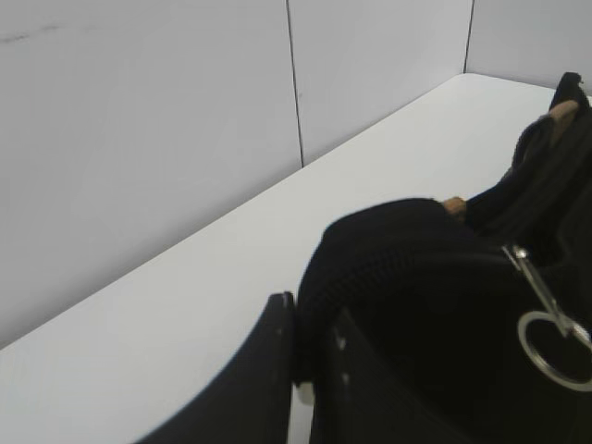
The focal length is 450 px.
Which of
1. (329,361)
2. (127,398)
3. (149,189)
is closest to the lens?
(329,361)

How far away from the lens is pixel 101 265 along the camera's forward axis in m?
0.465

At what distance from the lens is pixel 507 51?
30.09 inches

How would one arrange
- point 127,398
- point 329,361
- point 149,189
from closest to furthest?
point 329,361, point 127,398, point 149,189

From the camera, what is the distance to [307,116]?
0.603 meters

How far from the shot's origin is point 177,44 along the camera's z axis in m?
0.440

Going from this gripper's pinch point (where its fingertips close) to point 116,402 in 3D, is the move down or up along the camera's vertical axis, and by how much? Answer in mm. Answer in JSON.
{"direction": "down", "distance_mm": 112}

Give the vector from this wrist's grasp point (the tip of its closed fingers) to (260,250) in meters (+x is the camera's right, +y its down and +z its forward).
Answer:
(-0.042, 0.010, 0.351)

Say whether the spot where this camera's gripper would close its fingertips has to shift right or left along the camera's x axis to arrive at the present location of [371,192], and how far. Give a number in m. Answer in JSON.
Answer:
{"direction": "right", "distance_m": 0.084}

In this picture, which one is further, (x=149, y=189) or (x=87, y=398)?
(x=149, y=189)

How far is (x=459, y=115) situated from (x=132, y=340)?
0.549 meters

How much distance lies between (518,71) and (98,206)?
27.08 inches

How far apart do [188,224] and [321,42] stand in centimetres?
27.8

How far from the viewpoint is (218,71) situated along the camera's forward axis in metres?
0.483

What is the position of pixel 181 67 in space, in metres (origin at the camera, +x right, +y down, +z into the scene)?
(-0.116, -0.141, 0.452)

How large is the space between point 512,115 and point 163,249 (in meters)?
0.530

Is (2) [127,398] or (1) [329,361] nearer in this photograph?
(1) [329,361]

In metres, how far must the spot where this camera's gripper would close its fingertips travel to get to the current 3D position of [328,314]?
0.021

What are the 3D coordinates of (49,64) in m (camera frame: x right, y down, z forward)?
(-0.203, -0.118, 0.372)

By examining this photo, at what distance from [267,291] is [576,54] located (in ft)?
2.015

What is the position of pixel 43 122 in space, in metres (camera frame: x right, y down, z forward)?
(-0.215, -0.073, 0.386)

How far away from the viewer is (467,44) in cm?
80.7

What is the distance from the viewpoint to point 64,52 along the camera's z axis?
37.6 cm

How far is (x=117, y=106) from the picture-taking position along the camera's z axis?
1.389 ft

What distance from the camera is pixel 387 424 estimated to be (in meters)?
0.065

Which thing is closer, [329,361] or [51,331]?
[329,361]

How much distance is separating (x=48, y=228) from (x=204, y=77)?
0.689 feet
